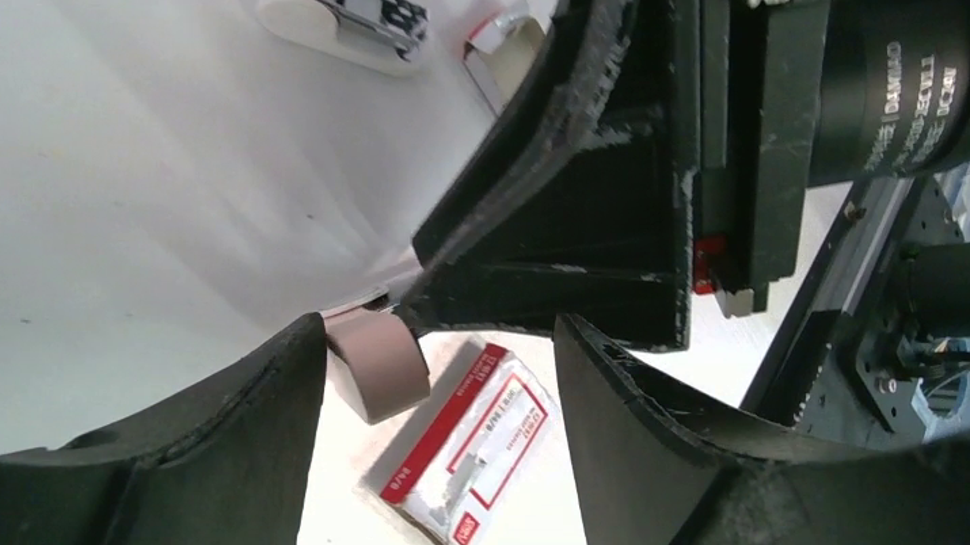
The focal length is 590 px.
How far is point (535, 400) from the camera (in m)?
0.221
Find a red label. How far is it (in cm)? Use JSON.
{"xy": [406, 477], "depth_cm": 19.6}
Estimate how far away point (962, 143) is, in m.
0.123
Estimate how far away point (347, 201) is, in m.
0.209
